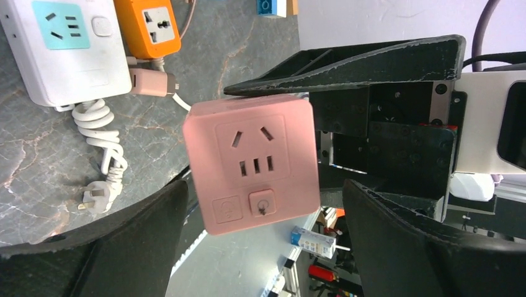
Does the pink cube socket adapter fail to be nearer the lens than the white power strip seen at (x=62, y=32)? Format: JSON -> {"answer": "no"}
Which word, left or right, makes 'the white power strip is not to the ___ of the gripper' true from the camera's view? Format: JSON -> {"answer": "right"}
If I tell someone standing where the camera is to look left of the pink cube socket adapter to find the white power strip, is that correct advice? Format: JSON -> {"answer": "yes"}
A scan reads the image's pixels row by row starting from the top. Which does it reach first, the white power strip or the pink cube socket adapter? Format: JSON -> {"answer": "the white power strip"}
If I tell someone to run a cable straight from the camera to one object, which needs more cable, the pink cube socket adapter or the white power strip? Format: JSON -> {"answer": "the white power strip"}
